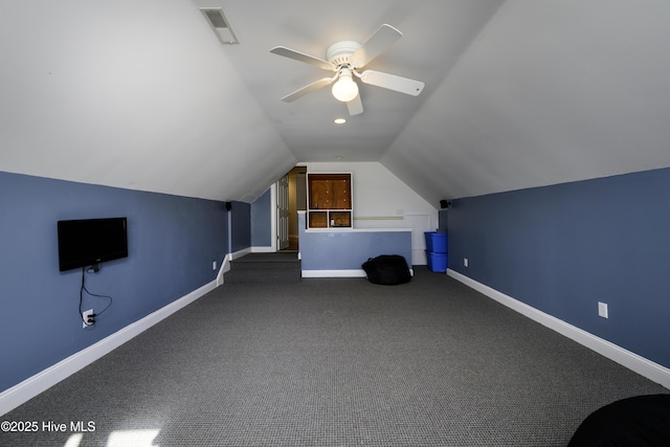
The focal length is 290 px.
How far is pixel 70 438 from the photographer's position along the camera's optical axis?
1574 mm

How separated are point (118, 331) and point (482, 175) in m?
4.35

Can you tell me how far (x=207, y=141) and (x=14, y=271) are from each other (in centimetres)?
184

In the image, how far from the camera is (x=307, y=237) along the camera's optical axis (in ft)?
18.0

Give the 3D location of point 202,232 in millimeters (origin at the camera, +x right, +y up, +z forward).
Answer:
(-2001, -142, 4422)

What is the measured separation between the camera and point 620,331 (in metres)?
2.28

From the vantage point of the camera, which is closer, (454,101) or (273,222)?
(454,101)

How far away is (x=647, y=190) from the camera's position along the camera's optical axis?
6.79 ft

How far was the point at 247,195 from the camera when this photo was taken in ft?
19.3

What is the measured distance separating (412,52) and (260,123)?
6.49ft

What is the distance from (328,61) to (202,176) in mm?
2327

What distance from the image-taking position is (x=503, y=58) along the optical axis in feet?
6.61

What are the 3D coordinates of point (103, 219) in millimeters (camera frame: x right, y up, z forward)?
(-1992, 36, 2514)

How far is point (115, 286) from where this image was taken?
2.68 m

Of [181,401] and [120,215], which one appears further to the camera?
[120,215]

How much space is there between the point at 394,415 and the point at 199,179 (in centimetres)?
335

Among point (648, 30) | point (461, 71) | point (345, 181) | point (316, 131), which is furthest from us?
point (345, 181)

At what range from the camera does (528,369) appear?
2215 millimetres

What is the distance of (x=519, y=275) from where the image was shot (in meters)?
3.49

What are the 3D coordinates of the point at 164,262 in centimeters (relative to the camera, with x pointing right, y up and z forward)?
(-202, -46, 347)

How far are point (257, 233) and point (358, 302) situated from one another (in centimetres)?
370

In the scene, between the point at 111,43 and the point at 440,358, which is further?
the point at 440,358

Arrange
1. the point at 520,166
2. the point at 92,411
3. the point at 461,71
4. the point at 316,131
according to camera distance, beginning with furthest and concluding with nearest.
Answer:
the point at 316,131 > the point at 520,166 > the point at 461,71 > the point at 92,411
